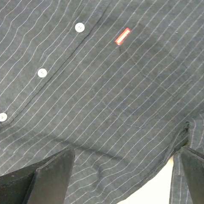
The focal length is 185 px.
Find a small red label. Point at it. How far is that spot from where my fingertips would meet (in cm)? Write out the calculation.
Where the fingertips would meet: pixel (127, 149), depth ≈ 14.6 cm
Small red label: pixel (122, 36), depth ≈ 24.9 cm
Forward = object depth − fingertip depth = 24.9 − 14.6 = 10.3 cm
Right of the fingertips ≈ -0.7 cm
Down from the fingertips ≈ -12.7 cm
Total distance = √(forward² + right² + down²) = √(10.3² + (-0.7)² + (-12.7)²) = 16.4 cm
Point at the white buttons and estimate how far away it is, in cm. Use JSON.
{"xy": [42, 72], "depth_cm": 25.7}
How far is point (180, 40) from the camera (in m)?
0.246
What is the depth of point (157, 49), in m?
0.250
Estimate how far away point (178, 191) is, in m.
0.281
